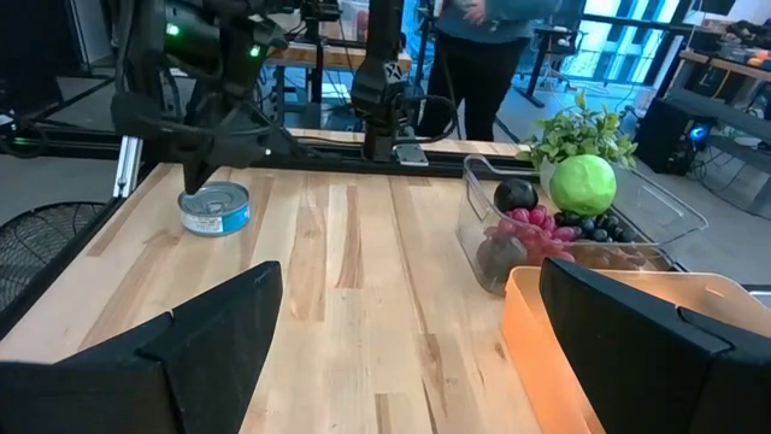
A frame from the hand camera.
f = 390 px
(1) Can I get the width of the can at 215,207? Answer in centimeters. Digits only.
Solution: 8.1
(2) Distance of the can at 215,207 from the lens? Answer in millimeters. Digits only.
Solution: 484
